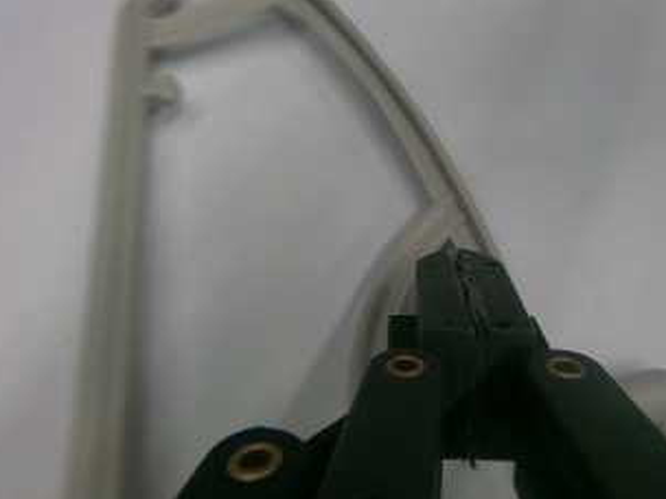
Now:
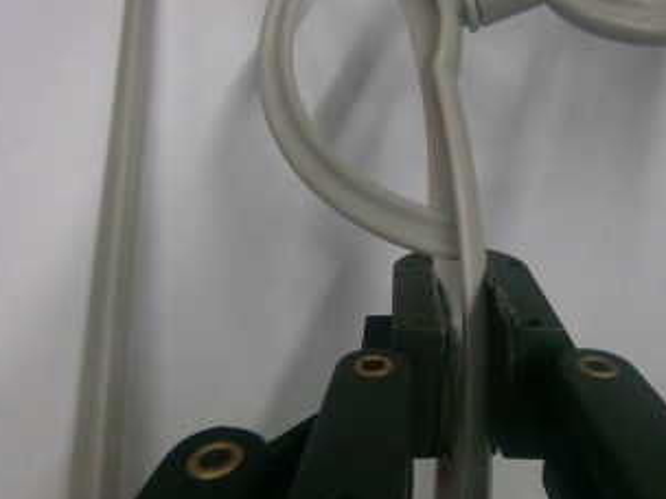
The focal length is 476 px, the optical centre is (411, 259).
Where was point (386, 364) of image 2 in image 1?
on the gripper
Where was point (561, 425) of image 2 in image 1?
on the gripper
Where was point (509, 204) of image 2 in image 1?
out of view
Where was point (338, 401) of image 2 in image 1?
on the gripper
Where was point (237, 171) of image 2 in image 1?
hidden
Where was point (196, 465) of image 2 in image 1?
on the gripper
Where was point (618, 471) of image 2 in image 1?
on the gripper
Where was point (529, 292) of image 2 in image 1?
on the gripper
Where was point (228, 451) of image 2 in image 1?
on the gripper
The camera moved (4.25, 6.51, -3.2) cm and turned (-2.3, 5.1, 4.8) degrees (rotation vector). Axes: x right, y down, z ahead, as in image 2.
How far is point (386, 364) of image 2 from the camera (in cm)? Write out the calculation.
Same point in image 1: it moves with the camera, so can't triangulate
Depth ≈ 6.8 cm
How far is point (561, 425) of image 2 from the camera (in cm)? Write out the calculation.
Same point in image 1: it moves with the camera, so can't triangulate
Depth ≈ 6.3 cm
